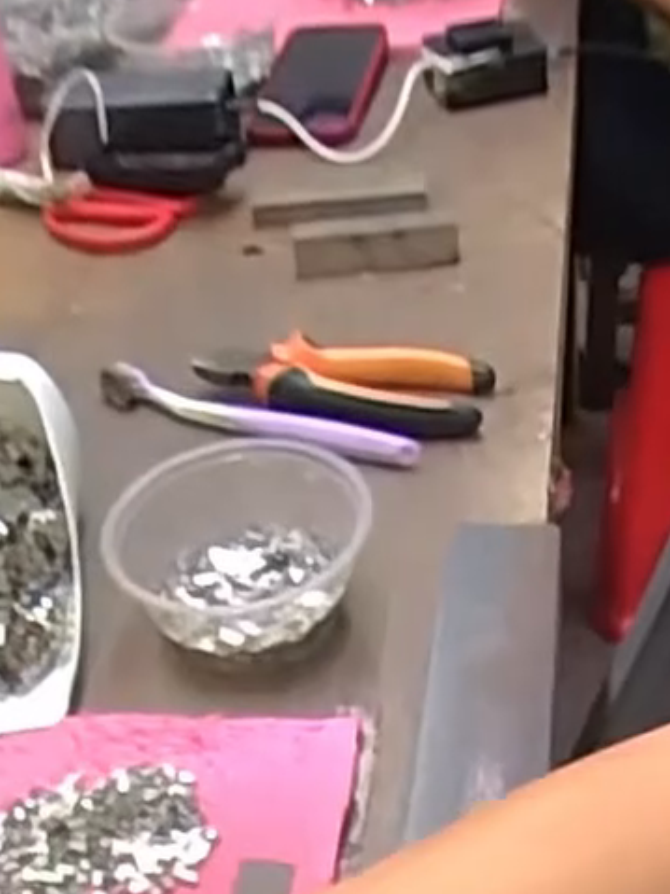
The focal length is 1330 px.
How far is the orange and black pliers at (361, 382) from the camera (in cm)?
66.5
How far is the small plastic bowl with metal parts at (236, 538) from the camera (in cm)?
54.7
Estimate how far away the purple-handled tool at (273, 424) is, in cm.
66.0
